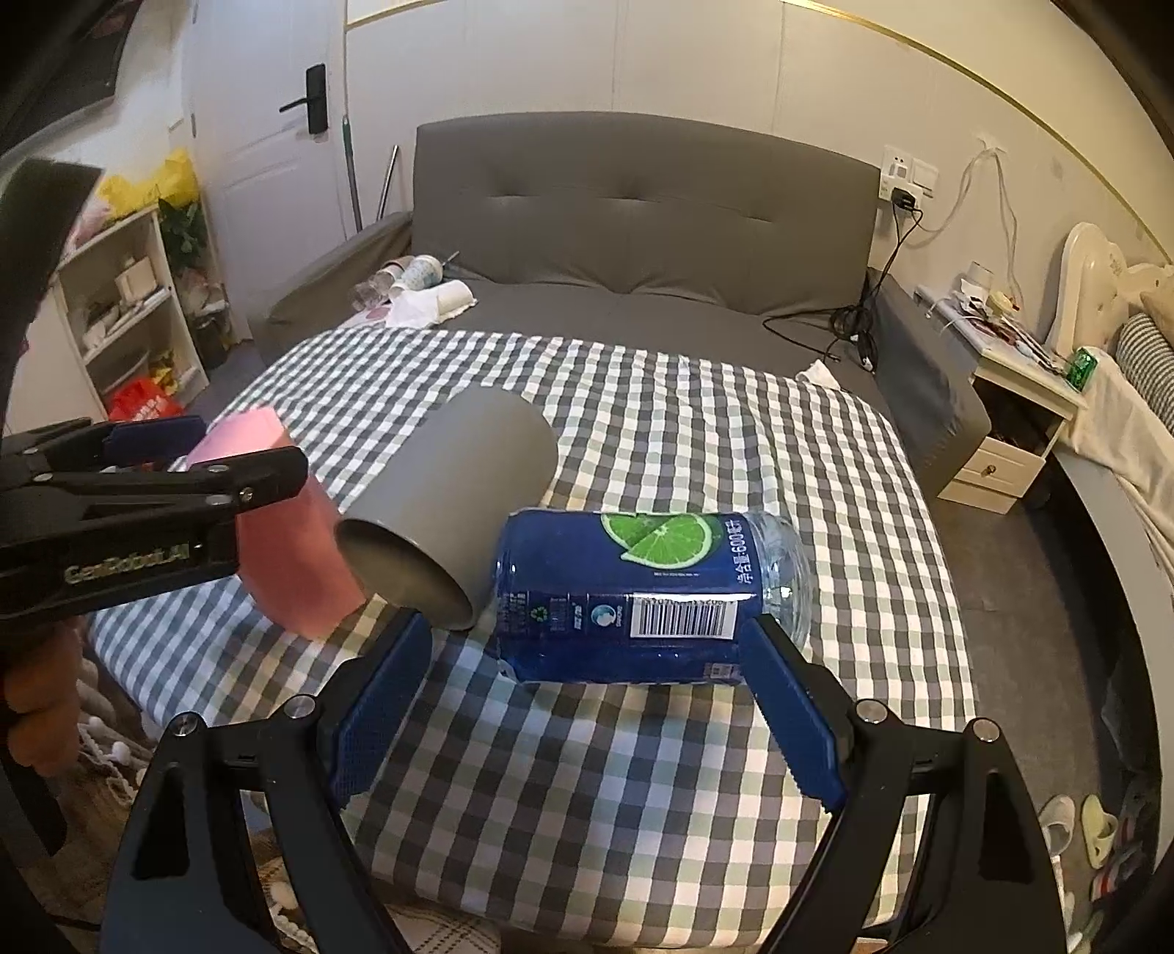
**Question:** If a robot used the blue bottle near column 601, row 597's position as its estimate of where the grey cup near column 417, row 538 is, which way would that estimate be off in the image, left or right?
**Answer:** right

**Question:** Suppose someone pokes the pink cup near column 295, row 574 so it slides left in the picture; does it go away from the centre or toward the centre of the frame?
**Answer:** away from the centre

**Question:** If a laser dot intended for the blue bottle near column 601, row 597 fell on the pink cup near column 295, row 574, would the dot be off to the left or right of where it should be?
**Answer:** left

